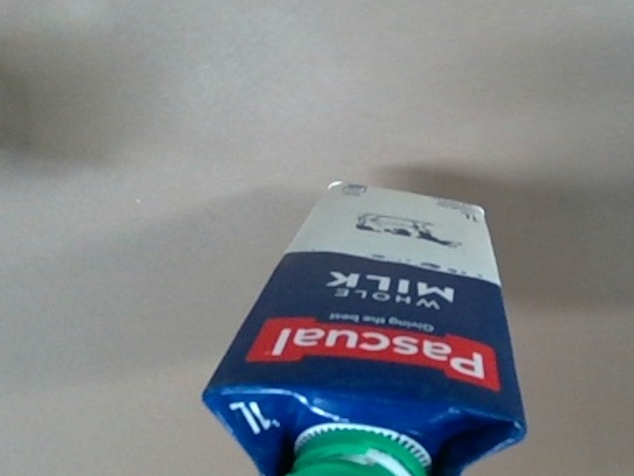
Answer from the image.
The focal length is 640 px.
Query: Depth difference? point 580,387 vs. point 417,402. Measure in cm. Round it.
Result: It's 28 centimetres deeper.
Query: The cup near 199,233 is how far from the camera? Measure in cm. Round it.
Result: I can't tell, because I don't see any cup.
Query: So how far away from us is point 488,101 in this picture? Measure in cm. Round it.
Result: Somewhere near 36 centimetres.
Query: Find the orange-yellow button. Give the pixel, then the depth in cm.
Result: I don't see the orange-yellow button anywhere in the frame.
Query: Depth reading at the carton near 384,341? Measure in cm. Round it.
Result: Close to 13 centimetres.
